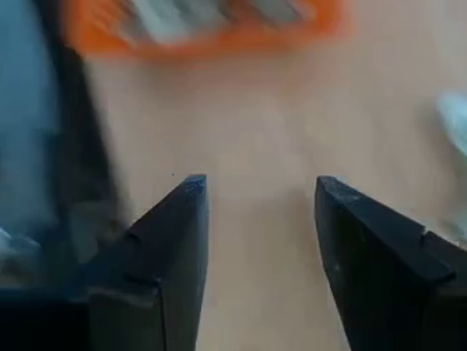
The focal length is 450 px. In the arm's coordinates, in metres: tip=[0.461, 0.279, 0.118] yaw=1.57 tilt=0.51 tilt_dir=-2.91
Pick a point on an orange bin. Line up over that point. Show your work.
Orange bin: pixel (97, 6)
Spot straight below the gripper: (274, 184)
Error right in the picture ≈ -0.089 m
Error up in the picture ≈ 0.091 m
Picture right, in the arm's axes = (cos(yaw), sin(yaw)) = (cos(1.57), sin(1.57)) = (0.001, 1.000)
Picture up, in the arm's axes = (-sin(yaw), cos(yaw)) = (-1.000, 0.001)
Move = error right · picture right + error up · picture up = -0.089 · (0.001, 1.000) + 0.091 · (-1.000, 0.001) = (-0.091, -0.089) m
Goal = tip + move = (0.461, 0.279) + (-0.091, -0.089) = (0.370, 0.190) m
Length of the move = √((-0.091)² + (-0.089)²) = 0.127 m
Already lined up (within 0.02 m)? 0.127 ≥ 0.02, so no
